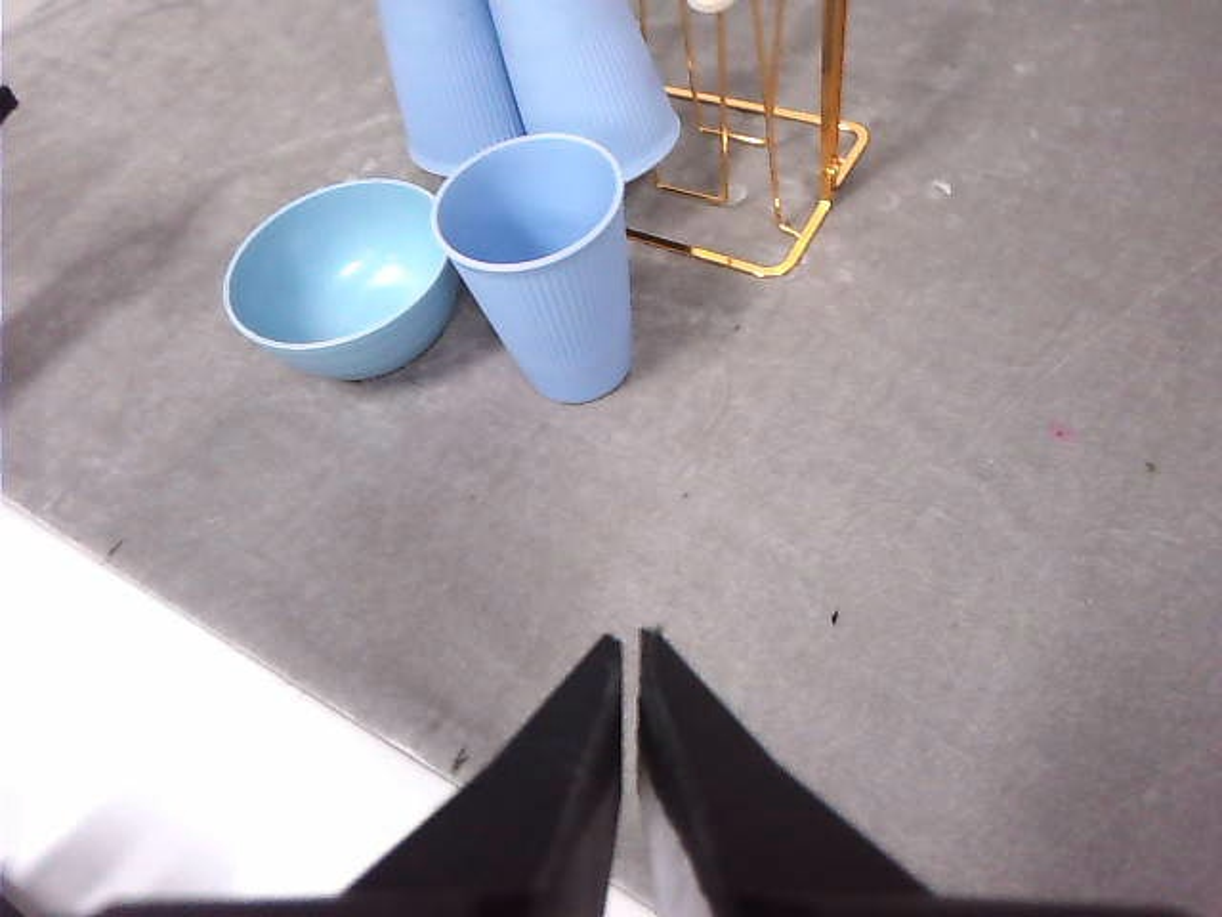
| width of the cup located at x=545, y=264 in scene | 3 inches |
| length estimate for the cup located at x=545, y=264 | 5 inches |
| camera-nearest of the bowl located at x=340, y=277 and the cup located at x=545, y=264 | the cup |
